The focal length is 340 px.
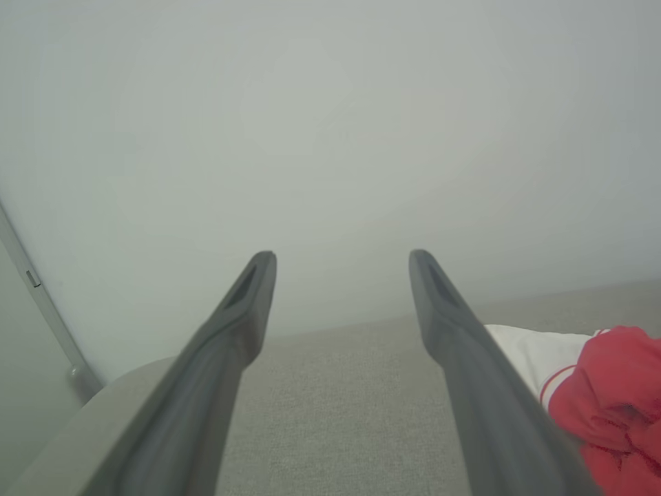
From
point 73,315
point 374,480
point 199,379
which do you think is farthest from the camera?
point 73,315

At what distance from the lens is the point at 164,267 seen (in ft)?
2.18

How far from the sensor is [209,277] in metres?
0.67

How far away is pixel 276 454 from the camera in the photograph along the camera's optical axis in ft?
0.98

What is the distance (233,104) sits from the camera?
1.809 ft

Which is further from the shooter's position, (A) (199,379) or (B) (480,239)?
(B) (480,239)

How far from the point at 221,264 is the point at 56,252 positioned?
0.32 metres

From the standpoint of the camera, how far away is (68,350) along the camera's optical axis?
0.73 metres

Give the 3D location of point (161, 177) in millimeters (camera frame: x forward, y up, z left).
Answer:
(600, 124, 295)

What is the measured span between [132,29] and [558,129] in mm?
705

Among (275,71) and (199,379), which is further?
(275,71)

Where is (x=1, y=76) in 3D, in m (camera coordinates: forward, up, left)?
(0.554, 0.285, 0.549)

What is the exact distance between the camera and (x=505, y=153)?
1.786 feet

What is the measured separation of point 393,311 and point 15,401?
701mm

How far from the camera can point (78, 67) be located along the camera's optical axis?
0.54 metres

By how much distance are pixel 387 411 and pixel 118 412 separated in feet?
1.08

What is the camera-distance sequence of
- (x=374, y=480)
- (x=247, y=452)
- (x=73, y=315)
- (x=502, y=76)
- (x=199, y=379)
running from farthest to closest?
(x=73, y=315) → (x=502, y=76) → (x=247, y=452) → (x=374, y=480) → (x=199, y=379)

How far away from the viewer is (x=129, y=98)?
1.828ft

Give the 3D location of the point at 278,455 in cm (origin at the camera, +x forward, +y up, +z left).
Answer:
(29.7, -18.0, 4.5)

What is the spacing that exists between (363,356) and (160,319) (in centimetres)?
49.2

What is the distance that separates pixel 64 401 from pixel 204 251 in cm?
43.7

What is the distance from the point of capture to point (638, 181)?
0.54 meters

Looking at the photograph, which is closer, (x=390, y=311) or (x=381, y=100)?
(x=381, y=100)
